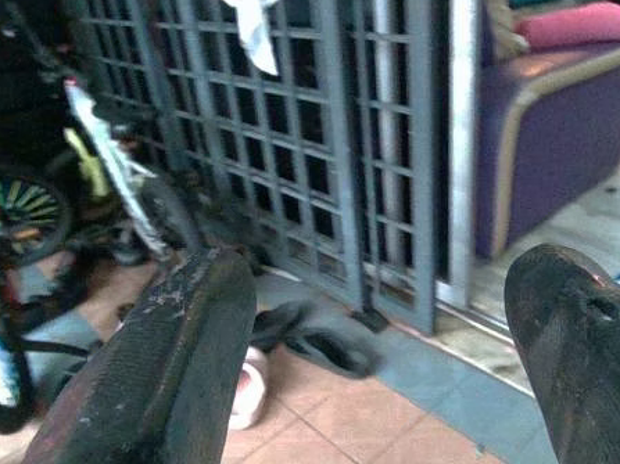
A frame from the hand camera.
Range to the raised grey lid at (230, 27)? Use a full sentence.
I can't see the raised grey lid here.

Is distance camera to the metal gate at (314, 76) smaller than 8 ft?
yes

